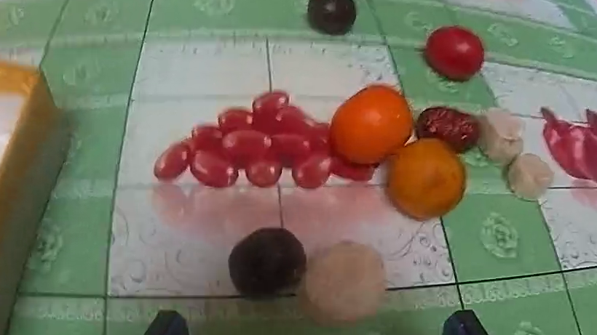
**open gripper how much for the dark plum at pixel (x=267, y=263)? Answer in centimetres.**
Around 3 centimetres, I'd say.

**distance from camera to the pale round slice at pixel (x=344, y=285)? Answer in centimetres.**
I'd say 15 centimetres.

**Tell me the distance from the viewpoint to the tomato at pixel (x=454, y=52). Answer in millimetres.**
Estimated at 220 millimetres.

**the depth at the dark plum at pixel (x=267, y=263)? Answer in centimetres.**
Estimated at 14 centimetres.

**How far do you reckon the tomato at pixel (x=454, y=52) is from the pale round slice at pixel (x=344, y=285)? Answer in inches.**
Around 6 inches, point to point.

